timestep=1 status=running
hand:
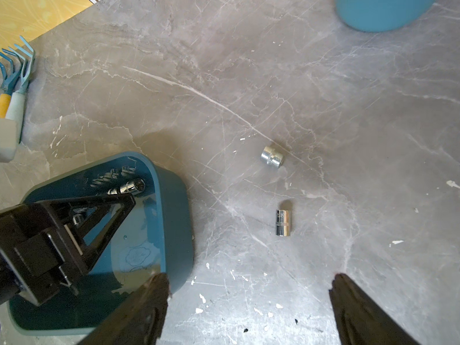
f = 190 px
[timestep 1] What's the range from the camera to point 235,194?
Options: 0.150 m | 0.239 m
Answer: 0.239 m
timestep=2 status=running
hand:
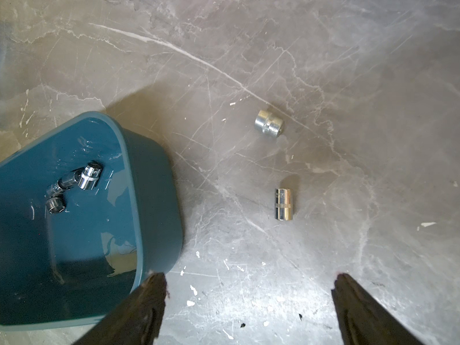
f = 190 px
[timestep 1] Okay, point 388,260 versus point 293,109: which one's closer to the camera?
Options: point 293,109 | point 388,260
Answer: point 388,260
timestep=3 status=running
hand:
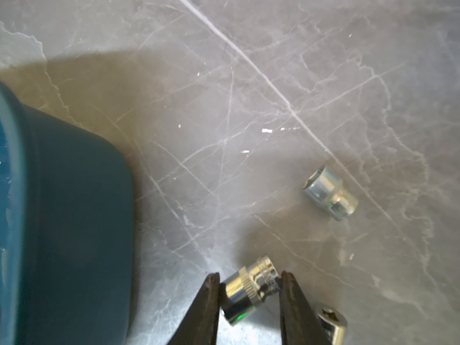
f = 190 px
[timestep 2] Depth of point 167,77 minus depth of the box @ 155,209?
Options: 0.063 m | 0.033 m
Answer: 0.063 m
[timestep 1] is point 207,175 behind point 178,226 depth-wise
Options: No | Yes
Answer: Yes
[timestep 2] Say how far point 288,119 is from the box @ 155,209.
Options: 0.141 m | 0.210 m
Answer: 0.141 m
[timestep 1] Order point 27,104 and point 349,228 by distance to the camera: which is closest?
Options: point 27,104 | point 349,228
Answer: point 349,228
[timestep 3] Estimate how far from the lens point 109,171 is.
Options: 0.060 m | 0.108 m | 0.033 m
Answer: 0.108 m
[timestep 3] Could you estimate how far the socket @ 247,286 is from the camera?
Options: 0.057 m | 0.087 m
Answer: 0.087 m
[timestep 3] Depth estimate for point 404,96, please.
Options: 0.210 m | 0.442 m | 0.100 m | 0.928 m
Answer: 0.100 m
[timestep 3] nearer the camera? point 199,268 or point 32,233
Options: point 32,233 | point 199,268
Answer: point 32,233
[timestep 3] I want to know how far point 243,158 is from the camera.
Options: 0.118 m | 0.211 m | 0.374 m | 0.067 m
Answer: 0.118 m
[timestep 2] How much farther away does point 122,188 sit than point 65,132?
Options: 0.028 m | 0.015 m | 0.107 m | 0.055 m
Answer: 0.055 m
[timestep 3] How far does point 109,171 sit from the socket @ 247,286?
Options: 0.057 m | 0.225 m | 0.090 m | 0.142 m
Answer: 0.090 m
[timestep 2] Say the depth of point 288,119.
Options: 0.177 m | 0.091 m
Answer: 0.177 m
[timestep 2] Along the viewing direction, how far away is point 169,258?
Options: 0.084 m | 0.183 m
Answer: 0.183 m
